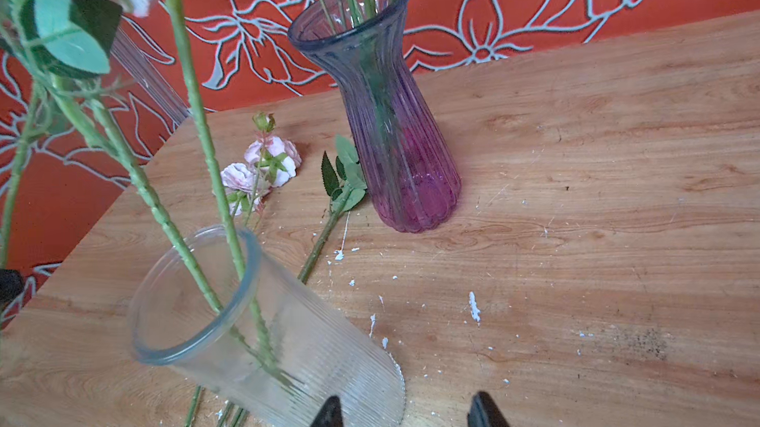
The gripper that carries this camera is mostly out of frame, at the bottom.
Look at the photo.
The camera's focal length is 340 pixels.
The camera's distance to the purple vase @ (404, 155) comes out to thirteen inches.
